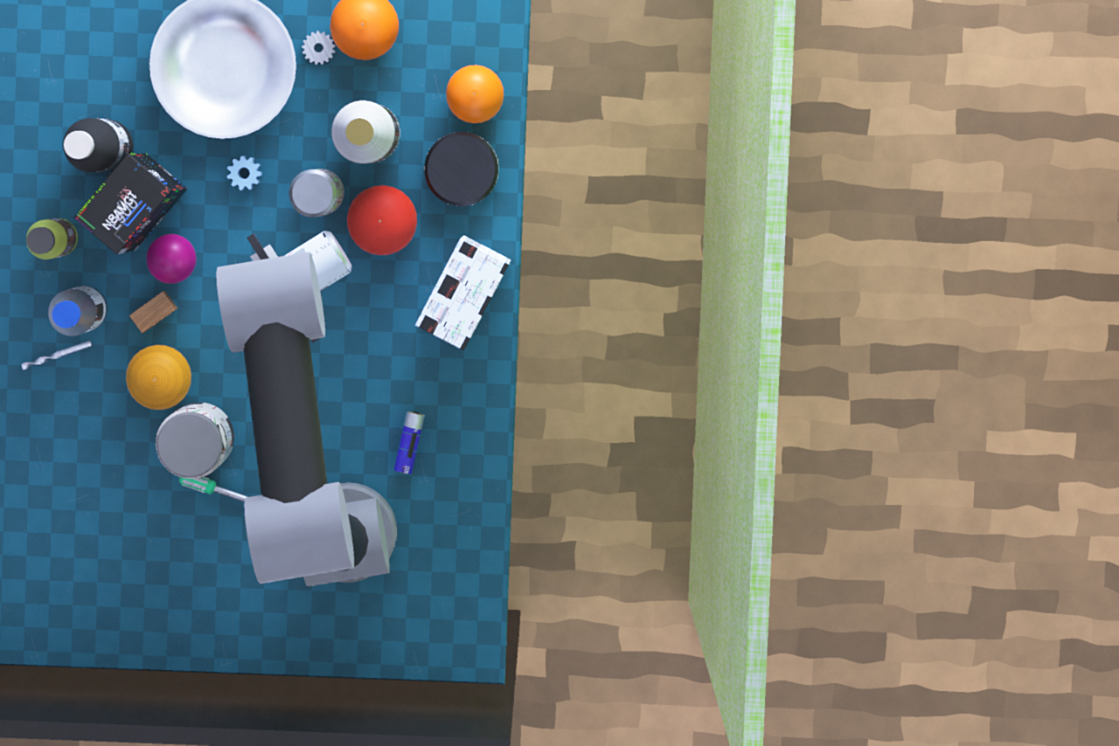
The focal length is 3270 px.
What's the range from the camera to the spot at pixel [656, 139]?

462 centimetres

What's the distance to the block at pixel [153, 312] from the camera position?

376 centimetres

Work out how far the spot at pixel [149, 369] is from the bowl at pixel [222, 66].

36 centimetres

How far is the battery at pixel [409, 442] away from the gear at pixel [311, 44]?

47 centimetres

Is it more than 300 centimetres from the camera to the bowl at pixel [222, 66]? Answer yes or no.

yes

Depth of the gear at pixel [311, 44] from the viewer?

375 centimetres

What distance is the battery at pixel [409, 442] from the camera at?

377 centimetres

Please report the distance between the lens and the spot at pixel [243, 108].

376 centimetres

